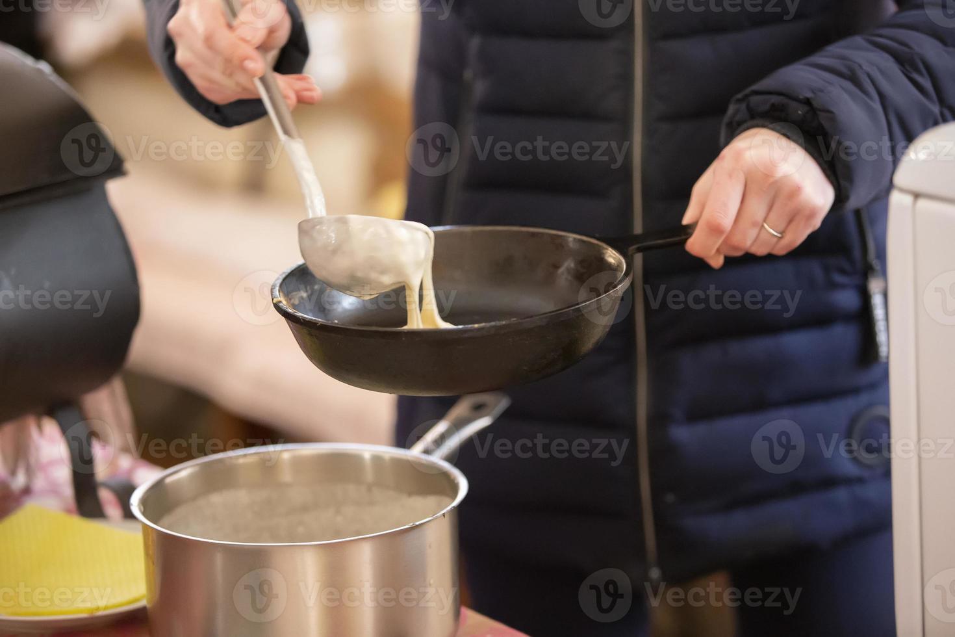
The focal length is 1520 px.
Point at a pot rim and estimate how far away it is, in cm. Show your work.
Pixel: (299, 445)
Edge pixels: (130, 500), (465, 480)
Size in the image = sqrt((465 - 130)^2 + (500 - 480)^2) = 336 px
Actual size: about 21.0 cm
Depth = focal length * actual size / size in the image = 1520 * 21.0 / 336 = 95.0 cm
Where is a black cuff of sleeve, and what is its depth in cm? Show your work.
Pixel: (800, 140)
Edge pixels: (751, 119), (837, 179)
Size in the image = sqrt((837 - 751)^2 + (179 - 119)^2) = 105 px
Actual size: about 7.1 cm
Depth = focal length * actual size / size in the image = 1520 * 7.1 / 105 = 102.8 cm
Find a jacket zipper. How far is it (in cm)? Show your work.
Pixel: (875, 294)
Edge pixels: (863, 210), (881, 361)
Size in the image = sqrt((881 - 863)^2 + (361 - 210)^2) = 152 px
Actual size: about 12.1 cm
Depth = focal length * actual size / size in the image = 1520 * 12.1 / 152 = 121.0 cm
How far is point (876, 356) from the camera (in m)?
1.226
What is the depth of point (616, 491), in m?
1.233
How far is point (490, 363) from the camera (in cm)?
90.2
